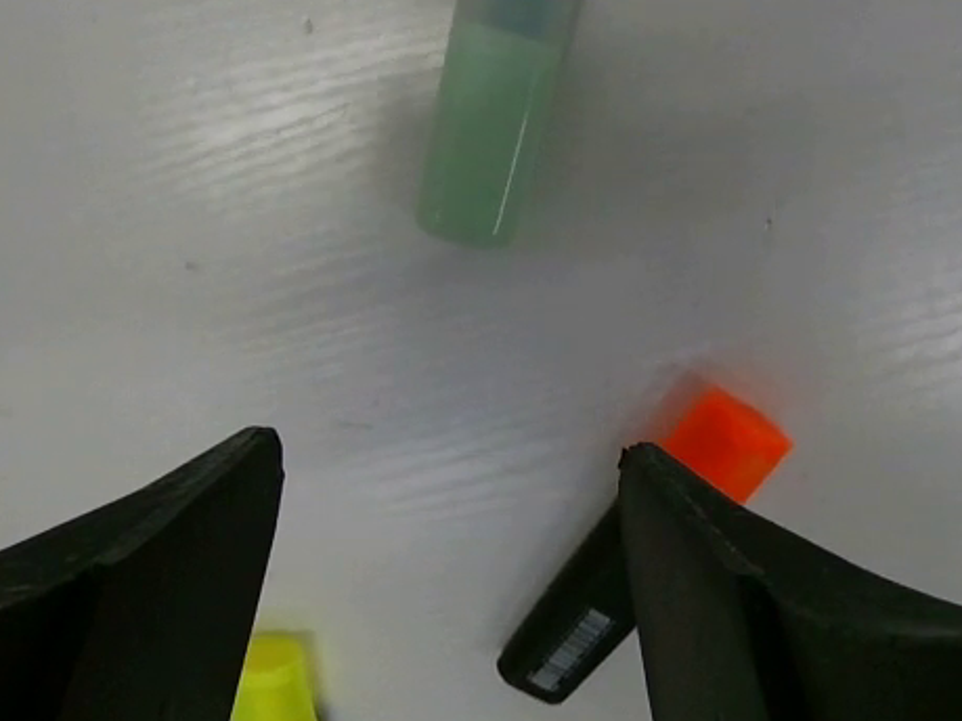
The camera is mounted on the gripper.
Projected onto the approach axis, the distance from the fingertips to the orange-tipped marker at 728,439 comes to 3.2 centimeters.
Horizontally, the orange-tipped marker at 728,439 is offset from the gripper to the right.
